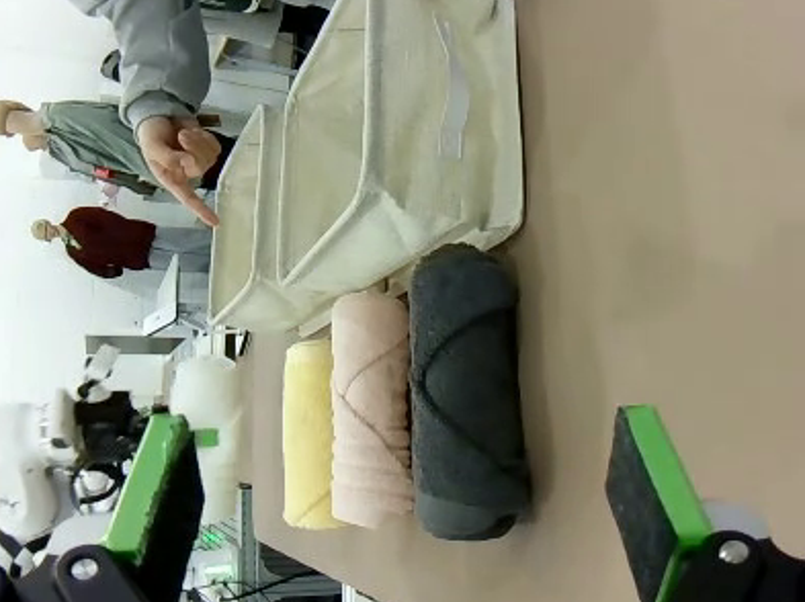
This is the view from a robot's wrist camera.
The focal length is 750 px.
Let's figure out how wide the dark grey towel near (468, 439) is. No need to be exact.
around 7 centimeters
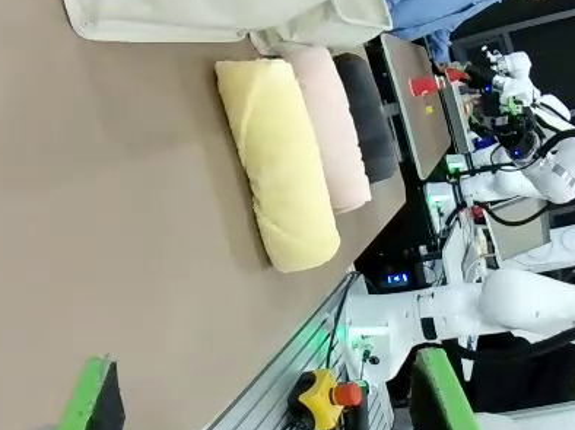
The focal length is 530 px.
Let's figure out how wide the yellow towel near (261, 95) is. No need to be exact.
around 7 centimeters
